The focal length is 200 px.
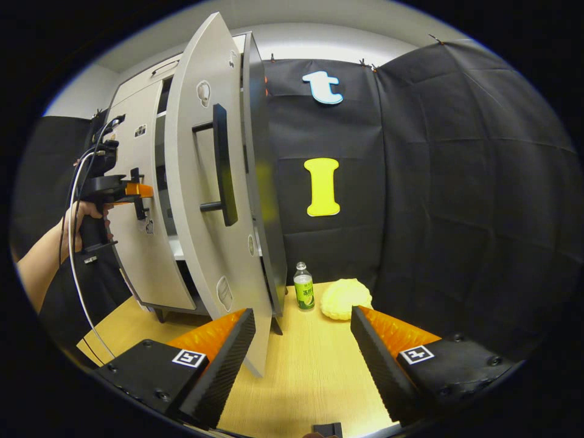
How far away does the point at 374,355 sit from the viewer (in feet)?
0.240

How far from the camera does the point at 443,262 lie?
472mm

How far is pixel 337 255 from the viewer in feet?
2.115

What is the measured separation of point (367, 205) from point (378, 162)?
182 millimetres

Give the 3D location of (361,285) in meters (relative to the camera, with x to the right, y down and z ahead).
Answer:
(0.167, 0.184, 0.430)

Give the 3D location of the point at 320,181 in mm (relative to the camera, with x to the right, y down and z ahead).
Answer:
(87, -130, 581)

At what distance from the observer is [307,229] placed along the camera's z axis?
0.602m

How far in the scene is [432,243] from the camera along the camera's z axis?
1.678ft

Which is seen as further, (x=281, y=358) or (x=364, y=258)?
(x=364, y=258)

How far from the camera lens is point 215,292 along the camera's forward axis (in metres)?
0.139

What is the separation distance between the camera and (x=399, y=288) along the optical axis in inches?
25.41

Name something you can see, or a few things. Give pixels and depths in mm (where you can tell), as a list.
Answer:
- green-labelled bottle [305,290]: 410 mm
- wooden table [305,376]

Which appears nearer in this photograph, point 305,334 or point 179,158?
point 179,158

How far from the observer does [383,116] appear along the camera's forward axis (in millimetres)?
579

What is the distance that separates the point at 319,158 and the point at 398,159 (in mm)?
282

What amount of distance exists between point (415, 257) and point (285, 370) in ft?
1.877

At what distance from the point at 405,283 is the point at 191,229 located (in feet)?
2.475

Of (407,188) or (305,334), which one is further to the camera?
(407,188)
